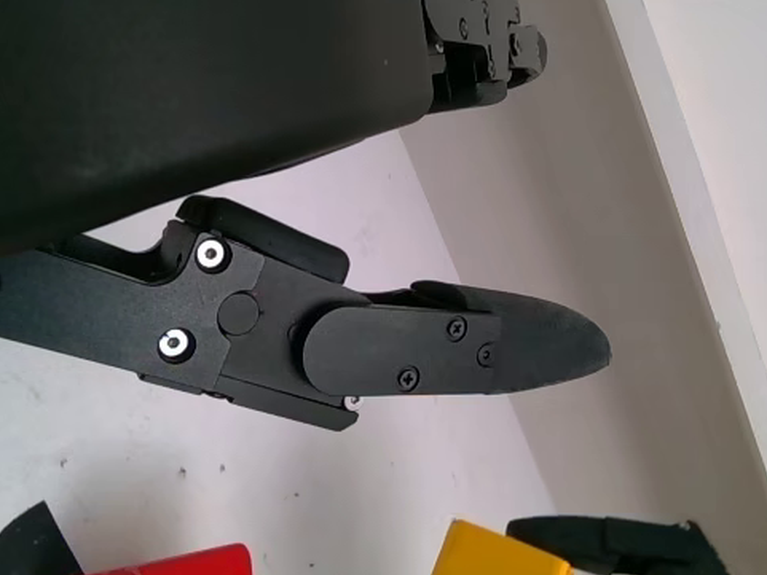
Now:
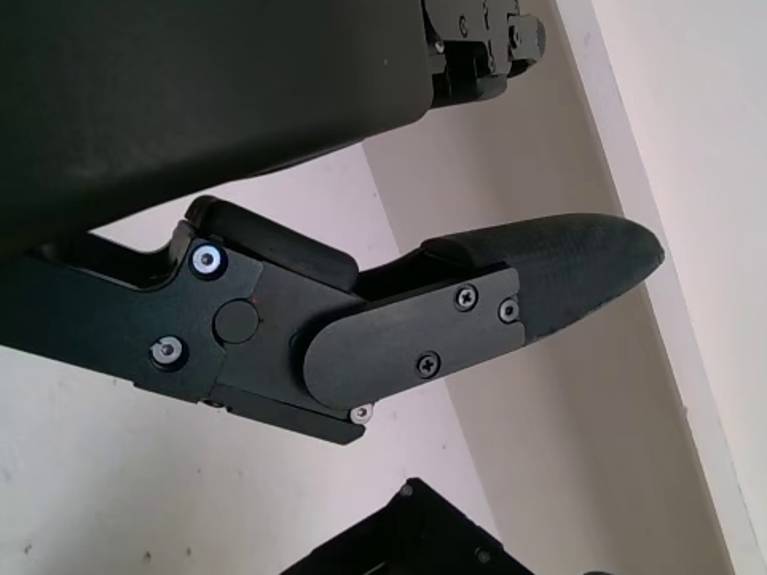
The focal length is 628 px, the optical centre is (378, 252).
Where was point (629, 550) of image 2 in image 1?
[662, 466]
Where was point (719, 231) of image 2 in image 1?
[756, 139]
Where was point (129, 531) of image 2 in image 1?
[162, 447]
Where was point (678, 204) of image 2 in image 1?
[711, 112]
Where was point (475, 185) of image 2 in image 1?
[497, 104]
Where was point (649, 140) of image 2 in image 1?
[680, 45]
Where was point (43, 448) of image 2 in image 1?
[70, 368]
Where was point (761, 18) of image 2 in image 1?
out of view
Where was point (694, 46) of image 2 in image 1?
out of view
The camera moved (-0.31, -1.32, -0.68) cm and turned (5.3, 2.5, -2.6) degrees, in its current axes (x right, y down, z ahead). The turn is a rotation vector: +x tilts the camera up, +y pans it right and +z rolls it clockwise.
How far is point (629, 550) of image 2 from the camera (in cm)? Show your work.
In image 1: (662, 466)
Lens distortion: small
With the camera's turn undone = (662, 466) rotated by (-5.3, -2.5, 2.6) degrees = (628, 541)
Disparity in y = 541 - 550 = -9 px, too small to triangulate
Estimated depth ≈ 59.3 cm
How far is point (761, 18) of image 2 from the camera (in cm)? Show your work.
In image 1: out of view, so can't triangulate
Estimated depth ≈ 47.3 cm
